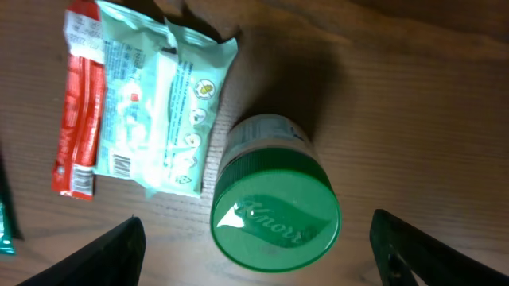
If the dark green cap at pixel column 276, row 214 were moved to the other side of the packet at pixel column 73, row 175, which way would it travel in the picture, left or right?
left
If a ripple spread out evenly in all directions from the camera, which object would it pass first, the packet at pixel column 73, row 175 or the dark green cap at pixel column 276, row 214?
the dark green cap
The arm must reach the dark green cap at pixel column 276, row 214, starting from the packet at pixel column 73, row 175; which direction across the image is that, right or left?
right
